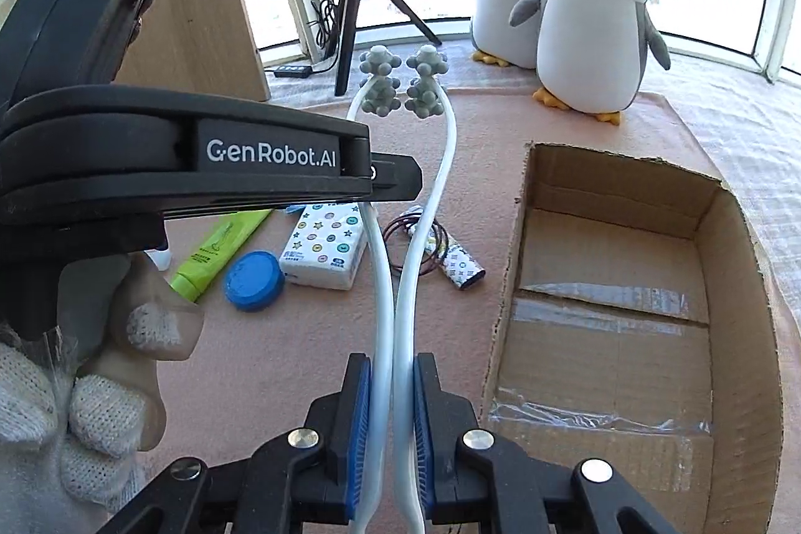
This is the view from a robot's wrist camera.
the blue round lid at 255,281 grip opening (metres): 0.048
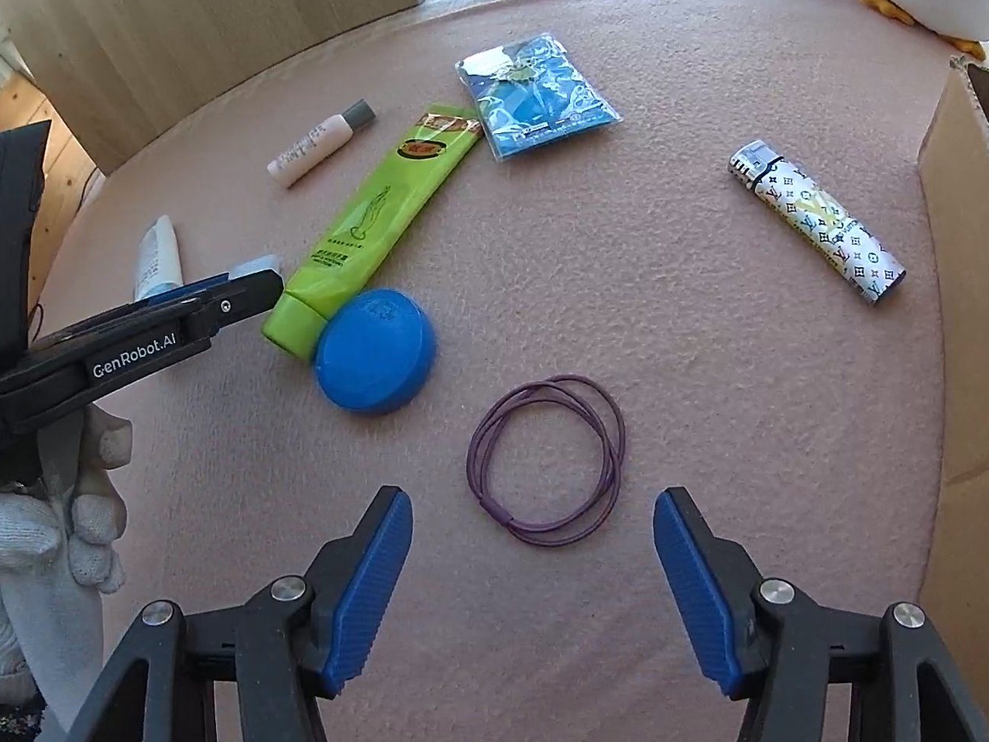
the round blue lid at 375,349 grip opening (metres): 0.049
